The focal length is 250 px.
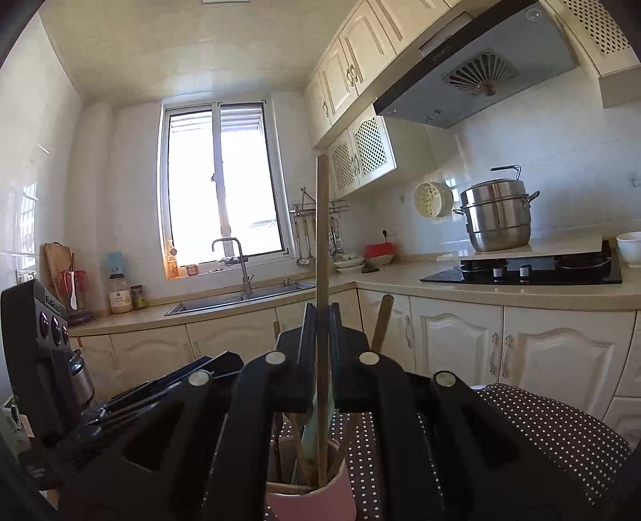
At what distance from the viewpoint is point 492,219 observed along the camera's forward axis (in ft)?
2.360

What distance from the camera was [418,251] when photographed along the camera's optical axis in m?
1.624

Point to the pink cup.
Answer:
(311, 500)

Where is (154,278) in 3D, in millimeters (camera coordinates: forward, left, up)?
(1376, 1133, -215)

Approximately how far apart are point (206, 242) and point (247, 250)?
1.004 ft

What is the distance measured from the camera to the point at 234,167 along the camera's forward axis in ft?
5.781

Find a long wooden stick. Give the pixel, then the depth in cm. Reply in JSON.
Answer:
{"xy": [323, 240], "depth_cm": 13.0}

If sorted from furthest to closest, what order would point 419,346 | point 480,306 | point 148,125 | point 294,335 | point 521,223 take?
point 148,125
point 419,346
point 521,223
point 480,306
point 294,335

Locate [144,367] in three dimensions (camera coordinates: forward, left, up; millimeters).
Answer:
(839, 844, -573)

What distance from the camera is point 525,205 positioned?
648mm

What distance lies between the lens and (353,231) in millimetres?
1948

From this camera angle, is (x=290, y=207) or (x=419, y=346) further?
(x=290, y=207)

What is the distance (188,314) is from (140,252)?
78.4 cm

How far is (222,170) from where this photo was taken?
5.585 feet

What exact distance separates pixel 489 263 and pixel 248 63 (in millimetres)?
1907

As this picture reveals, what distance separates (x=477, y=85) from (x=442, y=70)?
0.699 feet

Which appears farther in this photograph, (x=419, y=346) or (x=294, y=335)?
(x=419, y=346)

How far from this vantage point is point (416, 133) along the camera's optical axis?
4.225 ft

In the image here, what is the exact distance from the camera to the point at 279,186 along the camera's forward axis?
1.834m
